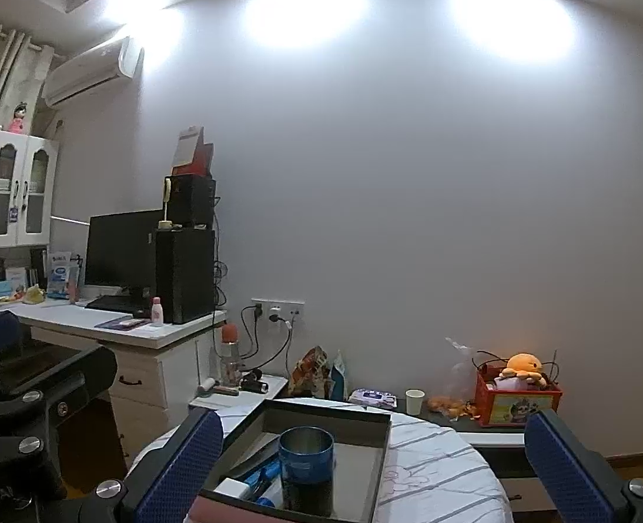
From the camera, how far is the spot at [119, 248]?
[A] 3.05 meters
[B] 1.62 meters

B

Depth of the spot at [379, 488] from the viewer?
[A] 0.38 meters
[B] 0.72 meters

A

From the camera, how far is the spot at [528, 172]?
[A] 2.66 meters
[B] 1.34 meters

B

What's the distance to the spot at [205, 334] from the camera position?
[A] 0.73 meters
[B] 1.47 meters
[C] 2.96 meters

B

Depth to the spot at [625, 153], please.
[A] 3.04 meters
[B] 1.22 meters
[C] 1.93 meters

B

the depth at the spot at [388, 327]?
[A] 4.17 meters
[B] 0.89 meters
[C] 2.49 meters
[D] 1.49 meters

D

